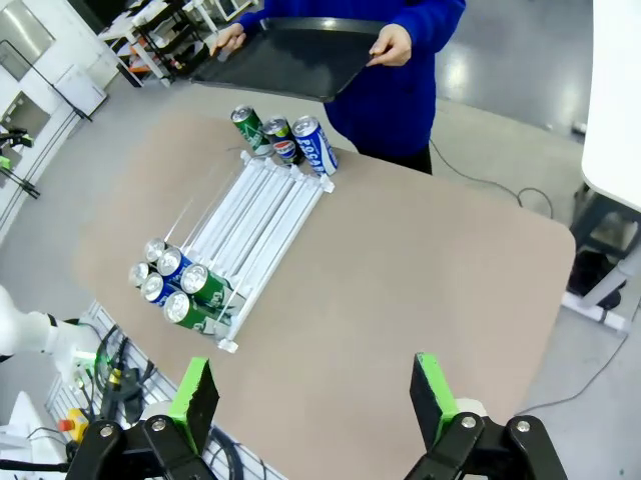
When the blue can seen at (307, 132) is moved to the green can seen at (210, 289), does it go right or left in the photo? Left
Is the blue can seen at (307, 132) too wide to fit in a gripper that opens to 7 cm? No
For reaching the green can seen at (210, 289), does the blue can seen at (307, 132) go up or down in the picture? Down
